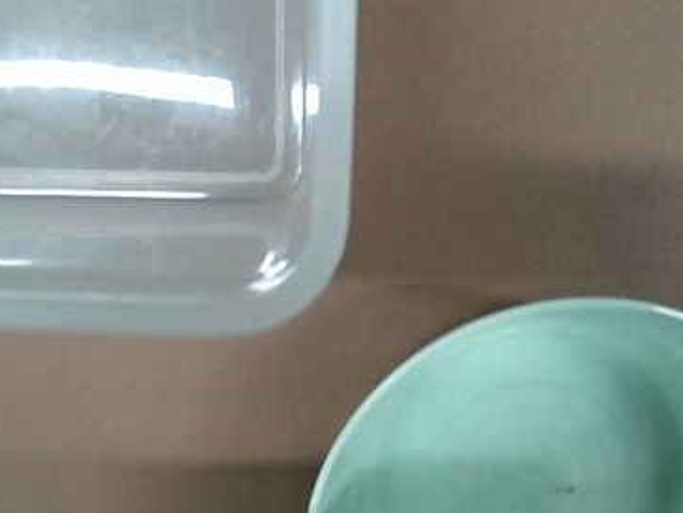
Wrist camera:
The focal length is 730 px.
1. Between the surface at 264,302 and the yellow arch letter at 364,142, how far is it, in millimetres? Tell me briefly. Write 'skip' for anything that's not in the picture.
skip
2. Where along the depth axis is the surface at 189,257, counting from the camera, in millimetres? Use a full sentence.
From the look of it, the surface at 189,257 is 188 mm from the camera.
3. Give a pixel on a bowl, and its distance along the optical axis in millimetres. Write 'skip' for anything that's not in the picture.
584,483, 194 mm
